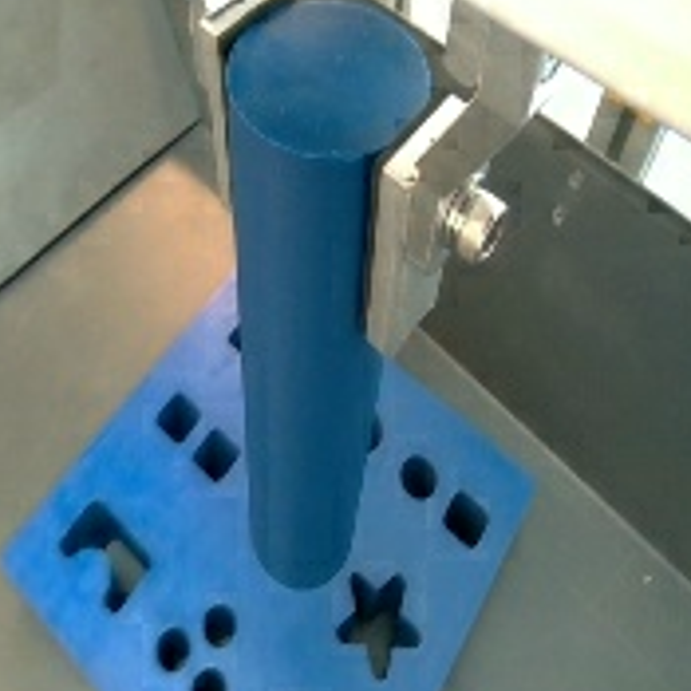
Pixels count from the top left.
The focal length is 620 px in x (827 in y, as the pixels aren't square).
Query: The point at <574, 598> is less than 72cm from camera, true? Write 1 for yes and 0 for no.
Result: 1
Query: Which of the point at <377, 309> and the point at <144, 250> is the camera farther from?
Result: point at <144, 250>
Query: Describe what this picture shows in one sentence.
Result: A metal gripper holds a tall blue cylinder upright over a blue board with variously shaped holes, on a grayish-brown surface.
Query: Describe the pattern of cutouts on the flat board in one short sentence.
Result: It has dark cutouts of several shapes, including round holes, squares and a star.
Query: how far away is the point at <242, 594> from the camera in this shot
Use centimetres. Number only.
Result: 33.3
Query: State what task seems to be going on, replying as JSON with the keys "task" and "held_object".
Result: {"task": "positioning a peg over a board with shaped holes, possibly to insert it", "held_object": "blue cylinder"}
Query: Which has the lower depth value, the point at <76, 92> or the point seen at <448, 641>?
Result: point seen at <448, 641>
